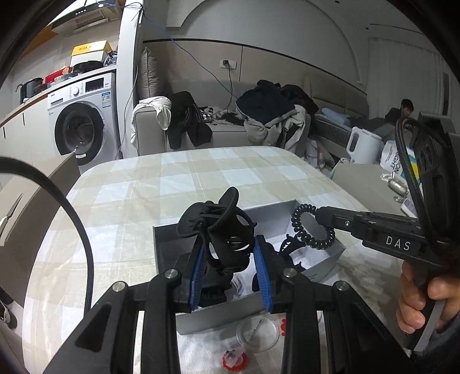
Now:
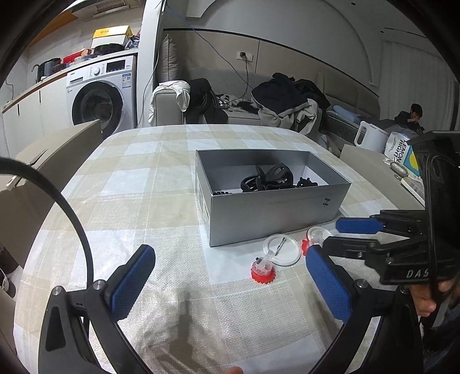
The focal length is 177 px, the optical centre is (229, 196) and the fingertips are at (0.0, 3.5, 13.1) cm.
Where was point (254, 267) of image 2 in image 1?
[224, 361]
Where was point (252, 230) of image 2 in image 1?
[225, 318]
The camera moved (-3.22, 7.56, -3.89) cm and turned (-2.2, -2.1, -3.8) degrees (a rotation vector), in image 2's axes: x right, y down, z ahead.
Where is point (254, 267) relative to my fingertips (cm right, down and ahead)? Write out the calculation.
Same point in image 1: (224, 361)
Lens distortion: too large to triangulate
Depth by eye ≈ 15.2 cm
Right of the camera ≈ 2.3 cm
Down from the camera ≈ 6.5 cm
Offset = (right, down, depth) − fingertips = (2.3, 6.5, 15.2) − (0.0, 3.5, 13.1) = (2.3, 3.0, 2.1) cm
Between the fingers? no
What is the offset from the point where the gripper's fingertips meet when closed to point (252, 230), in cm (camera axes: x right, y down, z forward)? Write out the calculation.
Same point in image 1: (225, 318)
Lens distortion: too large to triangulate
Depth by eye ≈ 18.0 cm
Right of the camera ≈ 2.4 cm
Down from the camera ≈ 3.6 cm
Offset = (right, down, depth) − fingertips = (2.4, 3.6, 18.0) − (0.0, 3.5, 13.1) = (2.4, 0.1, 4.9) cm
Between the fingers? no
